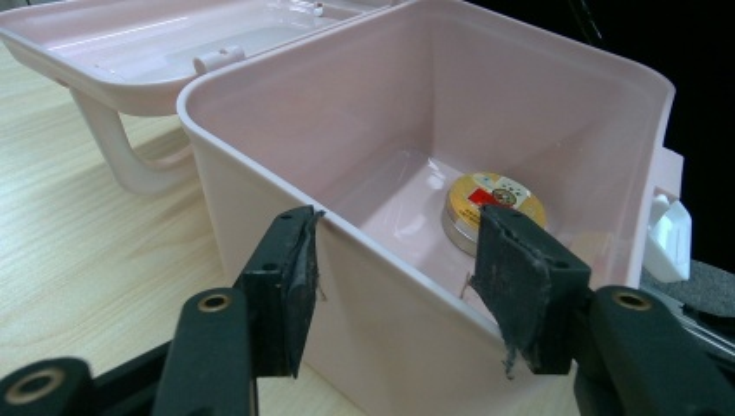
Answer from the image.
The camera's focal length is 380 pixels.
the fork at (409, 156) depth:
Not in view.
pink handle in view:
Yes.
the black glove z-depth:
No black glove in this image.
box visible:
Yes.
